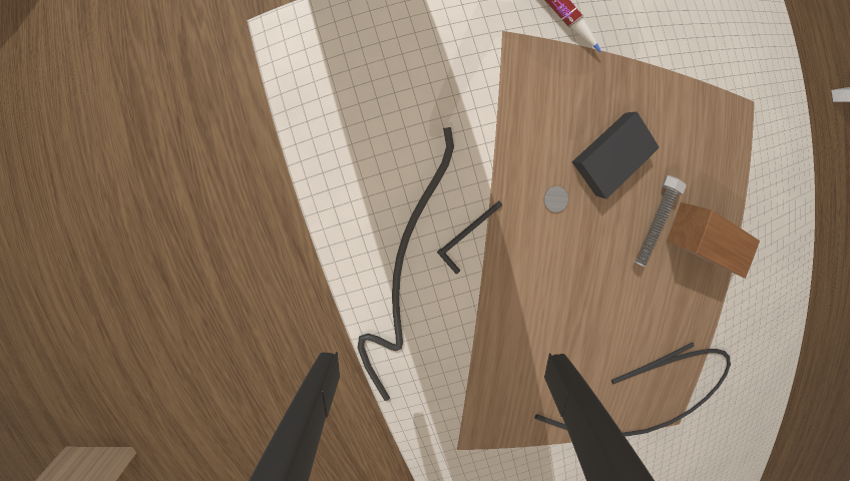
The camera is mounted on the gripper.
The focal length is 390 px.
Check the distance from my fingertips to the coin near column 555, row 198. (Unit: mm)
The gap is 180 millimeters.
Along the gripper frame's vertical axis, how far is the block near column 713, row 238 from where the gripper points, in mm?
Around 22 millimeters up, I think.
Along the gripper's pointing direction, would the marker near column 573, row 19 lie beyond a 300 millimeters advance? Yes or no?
no
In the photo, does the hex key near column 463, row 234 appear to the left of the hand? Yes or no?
no
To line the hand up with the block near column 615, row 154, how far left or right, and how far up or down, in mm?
About 135 millimeters to the right and 80 millimeters up.
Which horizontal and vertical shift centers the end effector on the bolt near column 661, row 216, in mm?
Adjust 188 millimeters to the right and 32 millimeters up.
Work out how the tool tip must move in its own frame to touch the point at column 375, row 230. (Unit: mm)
44 millimeters to the left, 19 millimeters up and 143 millimeters forward in the gripper frame.
